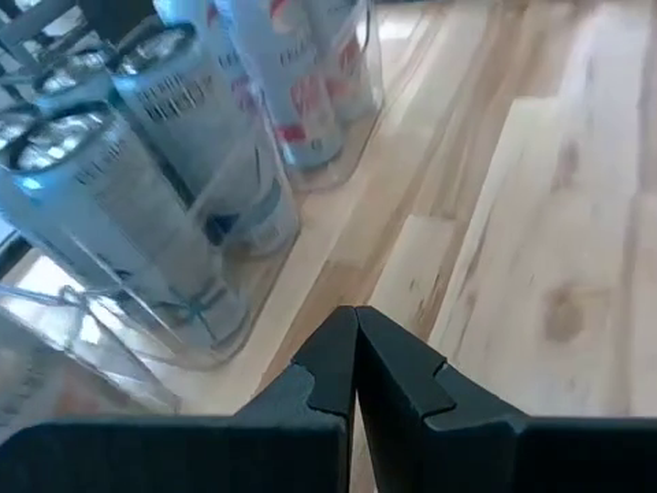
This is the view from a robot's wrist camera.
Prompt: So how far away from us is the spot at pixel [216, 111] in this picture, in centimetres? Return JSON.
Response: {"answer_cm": 25.1}

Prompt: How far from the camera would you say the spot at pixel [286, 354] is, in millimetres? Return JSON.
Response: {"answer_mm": 276}

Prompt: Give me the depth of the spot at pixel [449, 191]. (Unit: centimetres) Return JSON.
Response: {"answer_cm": 32.5}

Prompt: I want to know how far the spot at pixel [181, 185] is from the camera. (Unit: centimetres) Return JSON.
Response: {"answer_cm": 26.2}

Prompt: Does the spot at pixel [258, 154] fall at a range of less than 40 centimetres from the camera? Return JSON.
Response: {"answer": true}

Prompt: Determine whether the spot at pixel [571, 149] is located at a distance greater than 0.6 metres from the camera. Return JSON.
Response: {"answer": false}

